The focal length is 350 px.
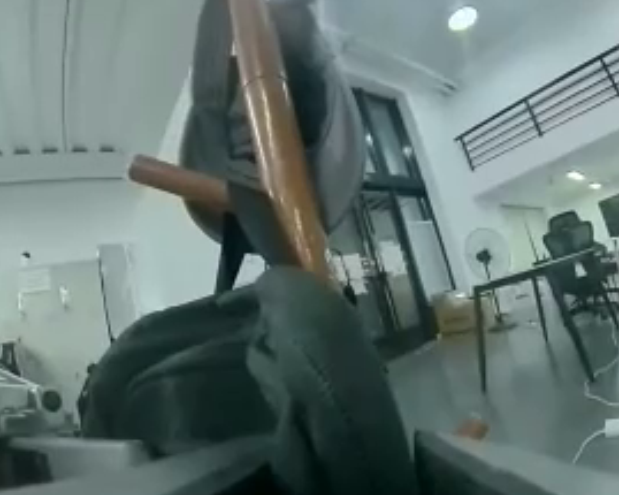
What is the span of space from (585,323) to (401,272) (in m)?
2.53

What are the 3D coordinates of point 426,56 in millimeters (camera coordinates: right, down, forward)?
(2036, -3501, 5636)

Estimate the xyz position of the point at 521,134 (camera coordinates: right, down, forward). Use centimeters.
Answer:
(354.2, -197.9, 510.5)

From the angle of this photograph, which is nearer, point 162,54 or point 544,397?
point 544,397

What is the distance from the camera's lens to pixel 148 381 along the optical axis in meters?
0.16

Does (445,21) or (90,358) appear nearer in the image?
(90,358)

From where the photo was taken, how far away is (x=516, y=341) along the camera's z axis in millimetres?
3040

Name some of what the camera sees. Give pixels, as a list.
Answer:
- bag (327, 374)

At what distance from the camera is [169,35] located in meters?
1.72

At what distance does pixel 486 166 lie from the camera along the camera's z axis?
18.646 ft

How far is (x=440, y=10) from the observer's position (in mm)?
4602

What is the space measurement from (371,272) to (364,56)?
355.3cm

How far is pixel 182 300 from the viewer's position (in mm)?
2903

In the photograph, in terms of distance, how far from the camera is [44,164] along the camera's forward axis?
2595 mm

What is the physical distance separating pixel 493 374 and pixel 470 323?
2053mm

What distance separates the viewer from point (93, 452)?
0.17 meters

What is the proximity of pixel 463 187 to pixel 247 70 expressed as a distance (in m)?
6.28

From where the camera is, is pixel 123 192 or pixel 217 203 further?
pixel 123 192
